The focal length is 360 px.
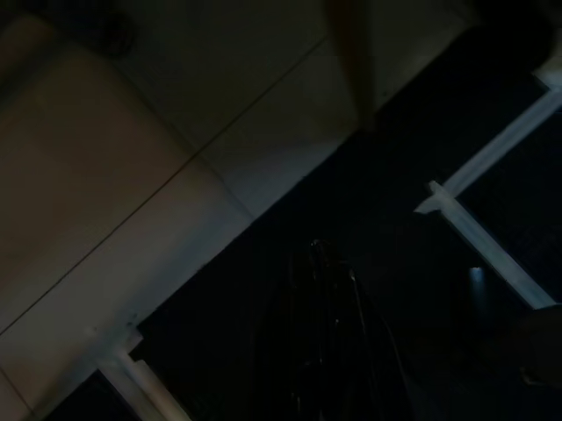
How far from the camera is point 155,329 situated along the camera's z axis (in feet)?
2.470

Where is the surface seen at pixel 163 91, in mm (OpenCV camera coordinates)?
(-283, -277, 846)

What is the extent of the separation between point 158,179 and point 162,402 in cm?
47.3

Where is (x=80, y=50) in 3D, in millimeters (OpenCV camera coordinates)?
(-497, -388, 874)

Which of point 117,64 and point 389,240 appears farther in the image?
point 117,64

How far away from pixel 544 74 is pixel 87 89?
3.329ft

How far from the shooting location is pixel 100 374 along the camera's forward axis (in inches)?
29.80

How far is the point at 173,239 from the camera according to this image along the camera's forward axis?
779mm

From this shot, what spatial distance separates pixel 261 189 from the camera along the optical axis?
0.767 metres

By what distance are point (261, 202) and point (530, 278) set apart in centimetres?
54.3

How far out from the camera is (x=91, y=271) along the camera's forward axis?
2.604 feet

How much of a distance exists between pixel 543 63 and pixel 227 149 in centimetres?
67.9

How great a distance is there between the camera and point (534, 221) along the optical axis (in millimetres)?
688

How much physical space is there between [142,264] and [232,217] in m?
0.222

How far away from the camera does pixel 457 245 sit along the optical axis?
69.7 cm

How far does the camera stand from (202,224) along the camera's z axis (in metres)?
0.775

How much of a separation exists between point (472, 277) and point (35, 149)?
3.311ft

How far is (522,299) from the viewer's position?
67.3 centimetres

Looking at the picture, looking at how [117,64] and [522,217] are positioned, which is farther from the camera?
[117,64]

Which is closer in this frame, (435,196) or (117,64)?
(435,196)

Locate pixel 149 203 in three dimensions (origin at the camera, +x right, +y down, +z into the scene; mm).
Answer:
(-299, -11, 802)
